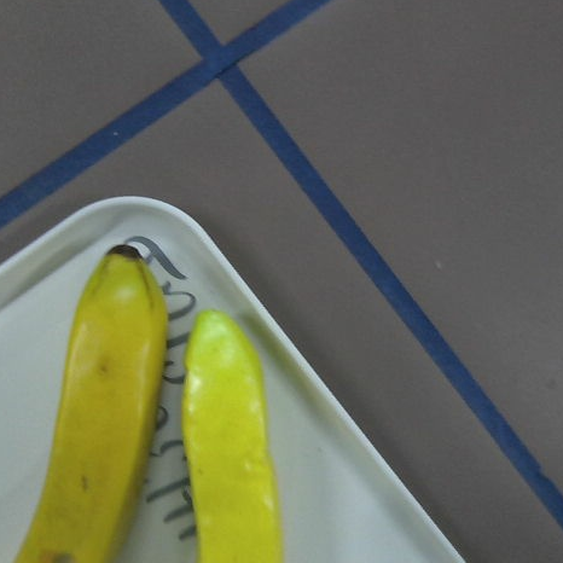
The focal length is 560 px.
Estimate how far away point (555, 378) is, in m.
0.26
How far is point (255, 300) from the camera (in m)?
0.22
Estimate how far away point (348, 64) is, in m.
0.24
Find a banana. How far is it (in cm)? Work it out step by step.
Pixel: (116, 352)
Edges: (61, 401), (154, 424)
Size in pixels = √((154 − 61)² + (424 − 401)²) = 96 px
Physical size ≈ 3.1 cm
Depth = focal length × physical size ÷ size in pixels = 560 × 3.1 ÷ 96 = 18.1 cm
